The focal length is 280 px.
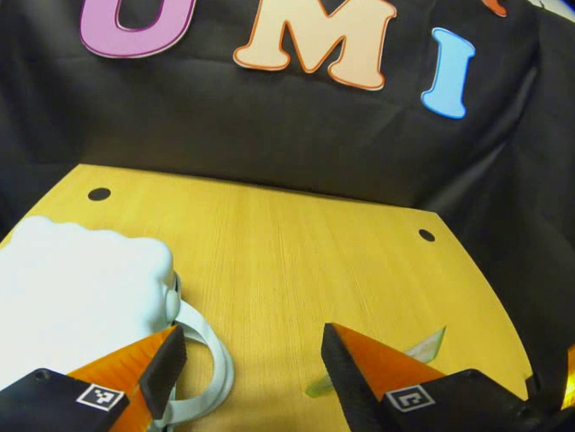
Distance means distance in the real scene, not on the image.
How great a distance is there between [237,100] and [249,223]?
294mm

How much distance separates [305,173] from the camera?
66.2 cm

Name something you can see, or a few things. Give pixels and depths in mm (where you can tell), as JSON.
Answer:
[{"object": "wooden table", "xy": [300, 247], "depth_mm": 533}, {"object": "white hard-shell suitcase", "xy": [52, 303]}]

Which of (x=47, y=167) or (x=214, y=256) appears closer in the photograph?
(x=214, y=256)

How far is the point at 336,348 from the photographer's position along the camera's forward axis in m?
0.123

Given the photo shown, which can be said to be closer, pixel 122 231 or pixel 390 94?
pixel 122 231

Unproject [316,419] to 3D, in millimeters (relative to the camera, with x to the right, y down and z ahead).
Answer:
(46, 287, 251)

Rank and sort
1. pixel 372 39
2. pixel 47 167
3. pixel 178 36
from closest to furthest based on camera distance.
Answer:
pixel 178 36, pixel 372 39, pixel 47 167

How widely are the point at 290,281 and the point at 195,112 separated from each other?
0.429 m

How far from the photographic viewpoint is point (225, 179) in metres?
0.655

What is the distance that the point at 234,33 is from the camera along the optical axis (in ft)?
1.357

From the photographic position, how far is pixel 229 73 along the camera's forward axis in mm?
472

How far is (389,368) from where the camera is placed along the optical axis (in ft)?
0.310

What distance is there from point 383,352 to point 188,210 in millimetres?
503

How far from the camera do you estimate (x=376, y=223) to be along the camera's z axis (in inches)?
27.08

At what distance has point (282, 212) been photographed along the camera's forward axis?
61.9cm

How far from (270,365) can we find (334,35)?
666 mm

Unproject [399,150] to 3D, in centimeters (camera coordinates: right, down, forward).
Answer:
(29.3, -19.1, 65.0)
